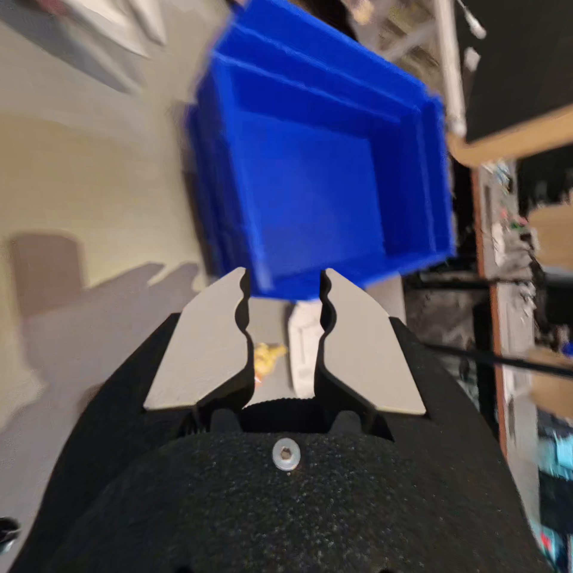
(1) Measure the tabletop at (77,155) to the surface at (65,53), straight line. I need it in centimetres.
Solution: The segment joining the tabletop at (77,155) and the surface at (65,53) has a length of 9.8 centimetres.
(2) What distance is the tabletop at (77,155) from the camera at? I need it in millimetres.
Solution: The z-distance from the camera to the tabletop at (77,155) is 242 millimetres.
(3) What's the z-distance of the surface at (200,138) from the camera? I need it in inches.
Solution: The depth of the surface at (200,138) is 9.8 inches.
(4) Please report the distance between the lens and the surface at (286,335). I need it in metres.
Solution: The estimated depth of the surface at (286,335) from the camera is 0.393 metres.
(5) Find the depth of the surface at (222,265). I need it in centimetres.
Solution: Measured from the camera, the surface at (222,265) is 27.7 centimetres away.
